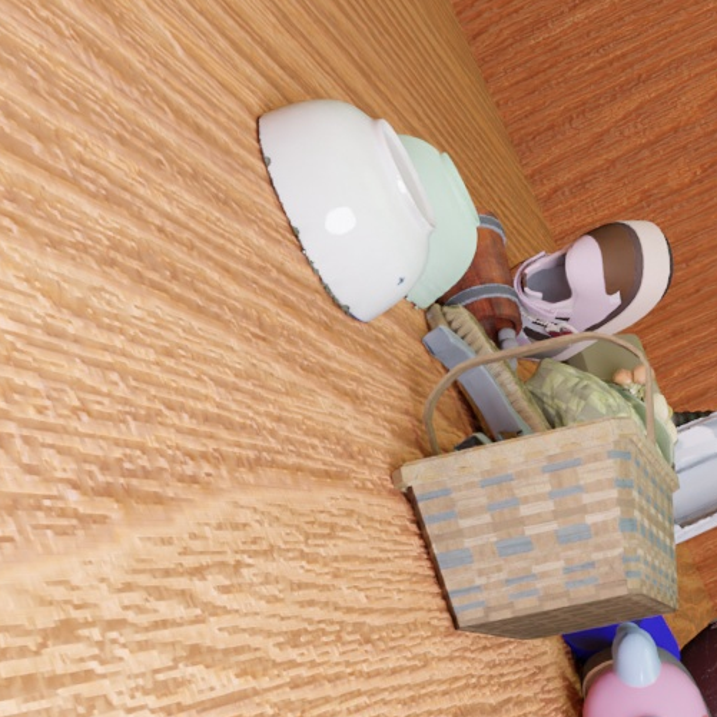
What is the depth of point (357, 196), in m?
0.835
